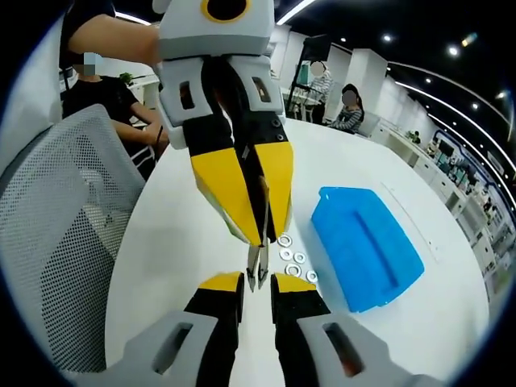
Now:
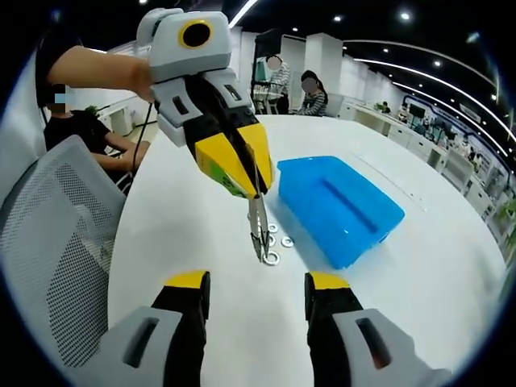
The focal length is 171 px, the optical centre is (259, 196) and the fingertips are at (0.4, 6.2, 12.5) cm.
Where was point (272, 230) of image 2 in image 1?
[299, 261]
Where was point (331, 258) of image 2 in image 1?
[350, 302]
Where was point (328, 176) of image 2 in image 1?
[362, 210]
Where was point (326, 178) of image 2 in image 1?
[359, 212]
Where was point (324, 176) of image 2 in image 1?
[358, 210]
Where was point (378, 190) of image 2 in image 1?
[406, 238]
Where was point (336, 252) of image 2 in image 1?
[356, 297]
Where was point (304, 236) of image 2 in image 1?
[329, 273]
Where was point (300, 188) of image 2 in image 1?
[335, 218]
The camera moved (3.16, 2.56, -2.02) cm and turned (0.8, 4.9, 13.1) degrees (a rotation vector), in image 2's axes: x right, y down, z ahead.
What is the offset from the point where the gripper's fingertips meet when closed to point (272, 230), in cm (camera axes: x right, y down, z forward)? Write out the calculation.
In image 1: (299, 261)
Lens distortion: too large to triangulate
Estimated depth ~ 21.1 cm
Right of the camera = (x - centre x) * depth / focal length = (272 - 259) * 21.1 / 171 = 1.6 cm
Down from the camera = (y - centre y) * depth / focal length = (230 - 196) * 21.1 / 171 = 4.2 cm
From the fingertips = (right, down, depth) - fingertips = (1.6, 4.2, 21.1) - (0.4, 6.2, 12.5) = (1.2, -2.0, 8.6) cm
Between the fingers? no
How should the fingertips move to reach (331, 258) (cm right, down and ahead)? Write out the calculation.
In image 1: (350, 302)
Lens distortion: too large to triangulate
Estimated depth ~ 17.2 cm
Right of the camera ~ 8.2 cm
Down from the camera ~ 7.0 cm
From the fingertips = (right, down, depth) - fingertips = (8.2, 7.0, 17.2) - (0.4, 6.2, 12.5) = (7.8, 0.8, 4.7) cm
Between the fingers? no
